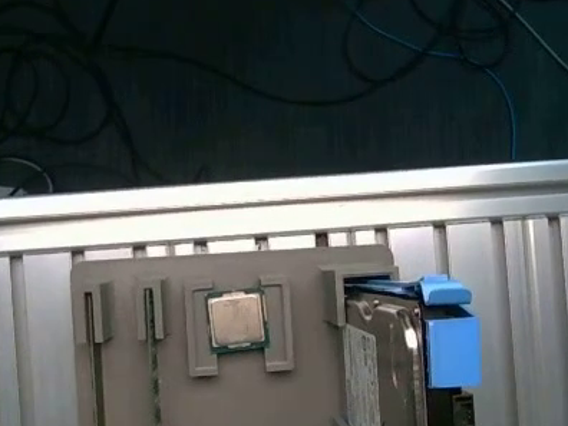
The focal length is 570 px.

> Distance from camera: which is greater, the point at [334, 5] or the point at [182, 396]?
the point at [334, 5]
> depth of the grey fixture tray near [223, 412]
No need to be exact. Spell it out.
three hundred fifty millimetres
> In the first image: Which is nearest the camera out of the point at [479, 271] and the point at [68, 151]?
the point at [479, 271]
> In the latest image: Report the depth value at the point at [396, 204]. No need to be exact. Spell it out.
three hundred eighty-five millimetres
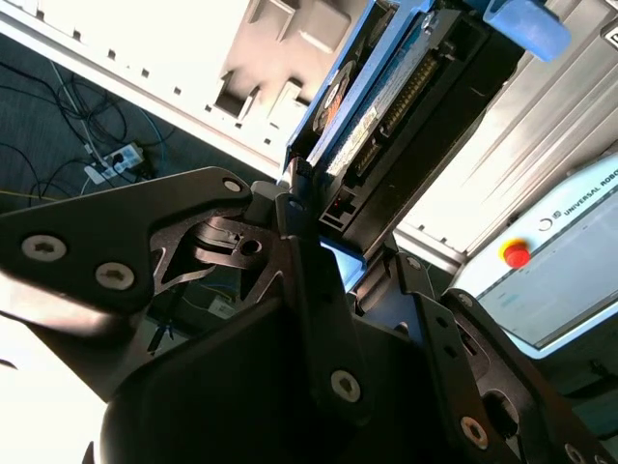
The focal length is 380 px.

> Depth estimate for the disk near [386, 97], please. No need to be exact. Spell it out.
one hundred seventeen millimetres
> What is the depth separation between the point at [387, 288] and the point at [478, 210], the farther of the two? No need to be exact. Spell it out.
three hundred eighty-eight millimetres
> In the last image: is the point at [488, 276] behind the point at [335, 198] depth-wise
yes
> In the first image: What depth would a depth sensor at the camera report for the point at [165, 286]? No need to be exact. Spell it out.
three hundred fifty-three millimetres
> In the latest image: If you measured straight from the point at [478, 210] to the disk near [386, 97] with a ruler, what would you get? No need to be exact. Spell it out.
four hundred forty-four millimetres
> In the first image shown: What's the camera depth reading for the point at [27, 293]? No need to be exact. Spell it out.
three hundred fifty-two millimetres
